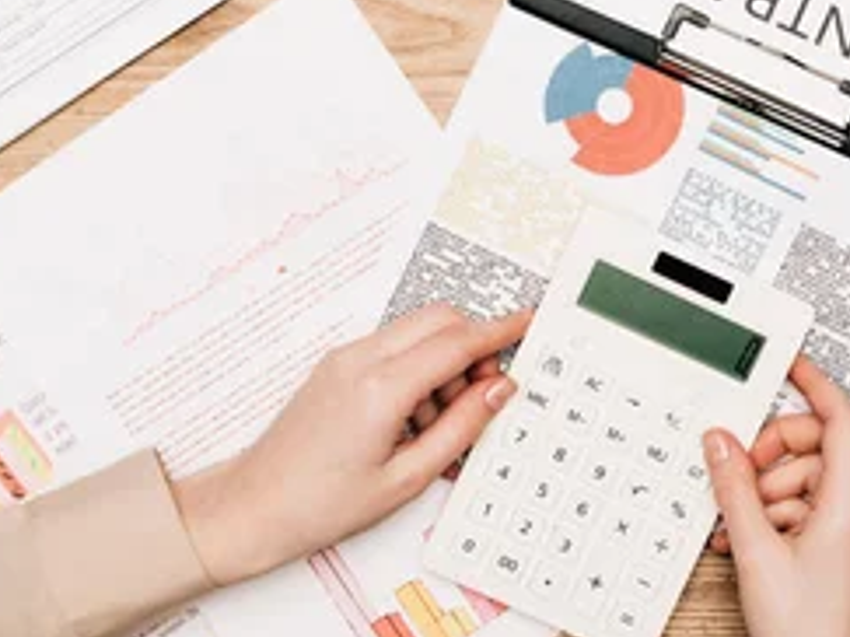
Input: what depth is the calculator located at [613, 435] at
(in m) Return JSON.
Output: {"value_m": 1.116}
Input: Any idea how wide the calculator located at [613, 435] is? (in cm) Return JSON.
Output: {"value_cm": 10.2}
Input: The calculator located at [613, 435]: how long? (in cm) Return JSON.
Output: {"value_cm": 16.6}
